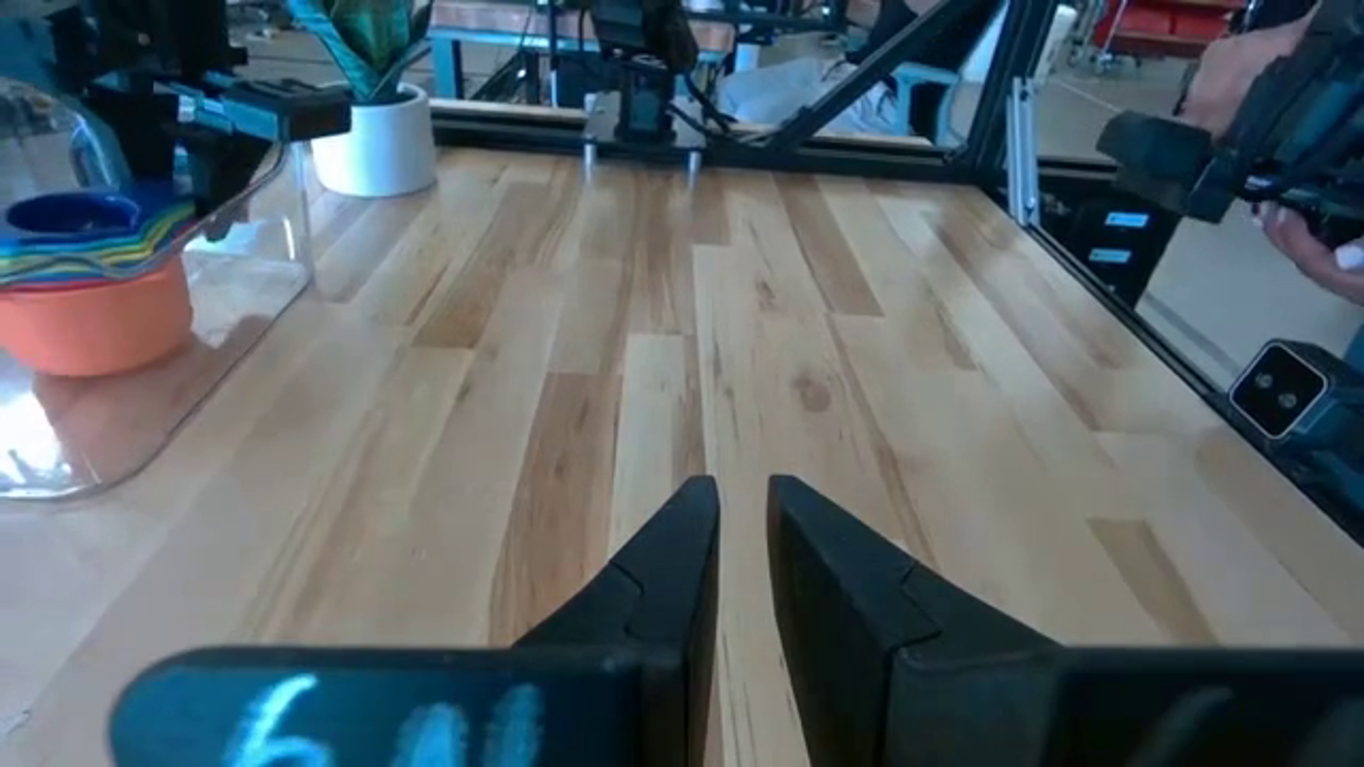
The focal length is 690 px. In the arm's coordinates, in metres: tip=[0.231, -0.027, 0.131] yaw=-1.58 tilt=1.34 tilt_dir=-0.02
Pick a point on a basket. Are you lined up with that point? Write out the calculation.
Basket: at (128, 429)
Where the gripper would land if lowered straight down: below the image
Offset right in the image ≈ -0.271 m
Offset up in the image ≈ 0.181 m
Image right, in the arm's axes = (cos(yaw), sin(yaw)) = (cos(-1.58), sin(-1.58)) = (-0.009, -1.000)
Image up, in the arm's axes = (-sin(yaw), cos(yaw)) = (1.000, -0.009)
Move = offset right * image right + offset up * image up = -0.271 * (-0.009, -1.000) + 0.181 * (1.000, -0.009) = (0.183, 0.269) m
New position = tip + move = (0.231, -0.027) + (0.183, 0.269) = (0.414, 0.242) m
Distance to move = sqrt(0.183^2 + 0.269^2) = 0.325 m
Lined up (within 0.02 m)? 0.325 >= 0.02, so no
